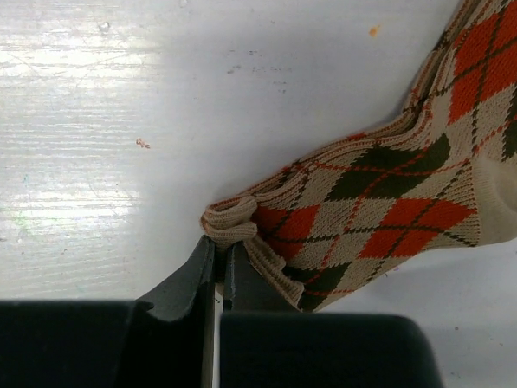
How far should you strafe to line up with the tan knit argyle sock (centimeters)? Roughly 7.9 cm to the right for the tan knit argyle sock.
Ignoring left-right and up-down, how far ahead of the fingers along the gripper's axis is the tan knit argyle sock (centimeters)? Around 2.3 cm forward.
